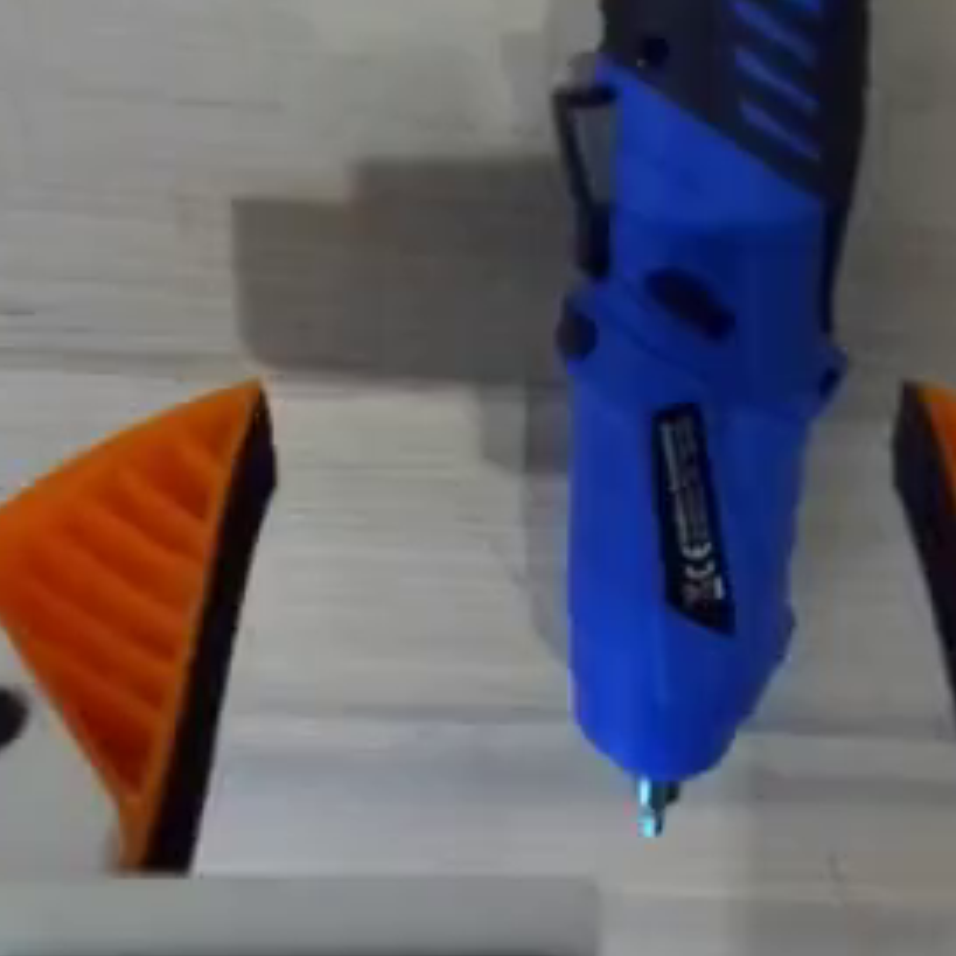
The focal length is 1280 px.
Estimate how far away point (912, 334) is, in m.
0.27
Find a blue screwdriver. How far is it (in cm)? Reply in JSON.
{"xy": [712, 120], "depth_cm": 21.2}
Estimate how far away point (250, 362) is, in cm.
26.9
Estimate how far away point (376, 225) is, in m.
0.26
